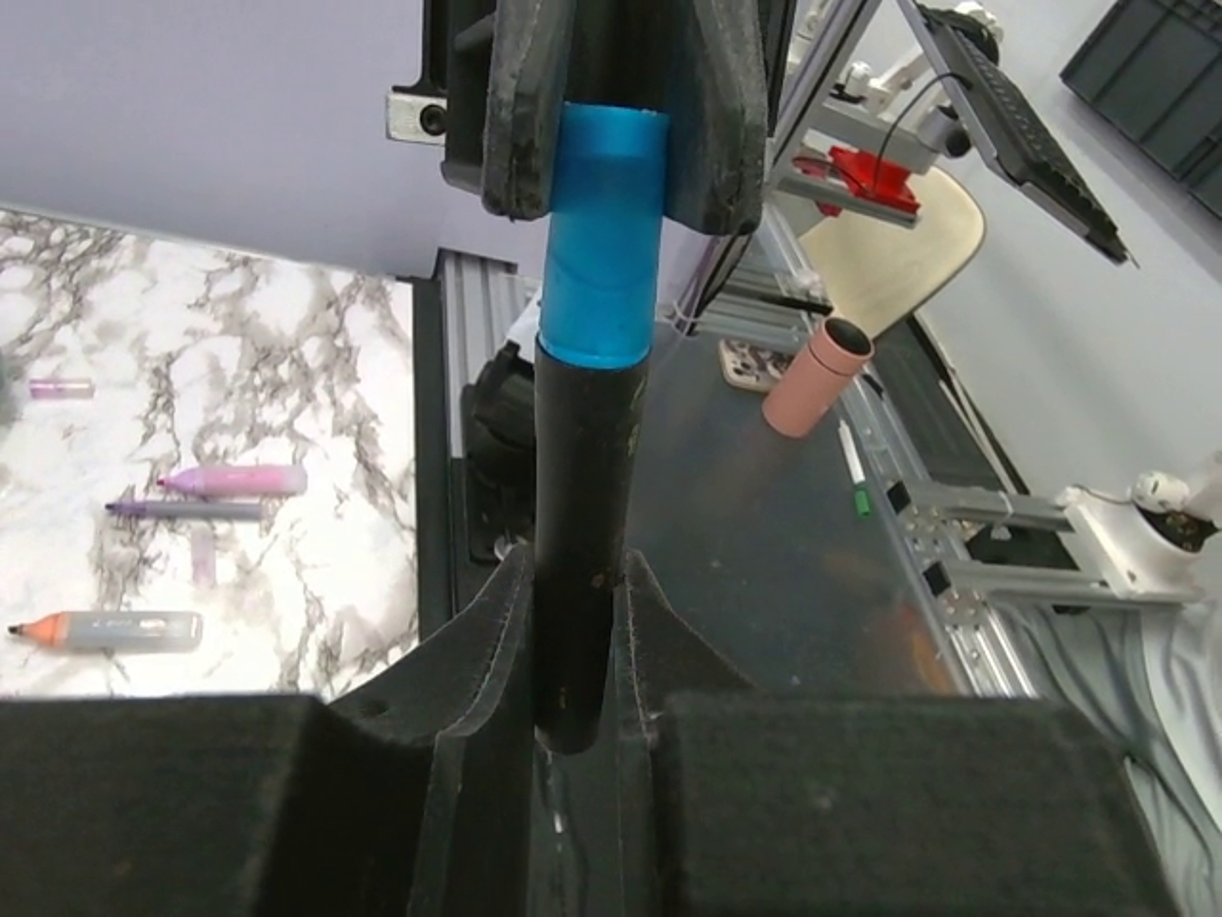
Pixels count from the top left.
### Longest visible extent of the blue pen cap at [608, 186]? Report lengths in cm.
3.4 centimetres.

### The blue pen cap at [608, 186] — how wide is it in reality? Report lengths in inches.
0.6 inches.

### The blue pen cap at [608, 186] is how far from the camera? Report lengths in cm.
8.8 centimetres.

